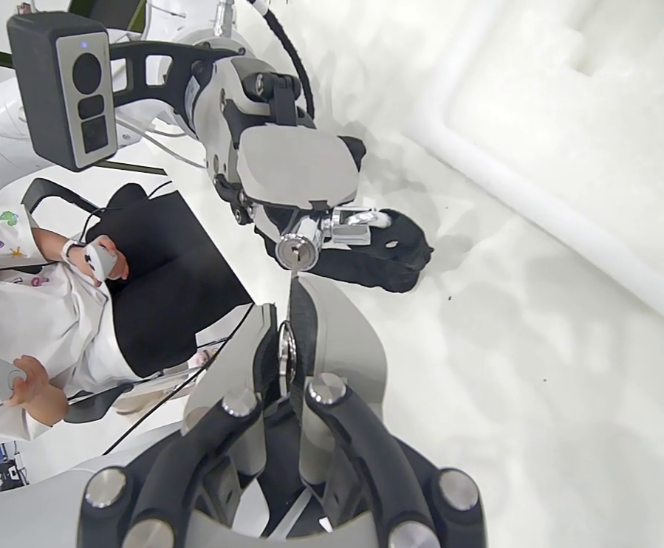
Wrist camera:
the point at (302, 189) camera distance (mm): 171
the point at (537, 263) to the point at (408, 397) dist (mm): 149
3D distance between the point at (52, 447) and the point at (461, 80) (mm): 4379
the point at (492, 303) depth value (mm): 262
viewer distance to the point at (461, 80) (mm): 222
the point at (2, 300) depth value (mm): 627
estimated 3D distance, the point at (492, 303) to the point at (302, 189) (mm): 169
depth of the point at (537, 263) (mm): 243
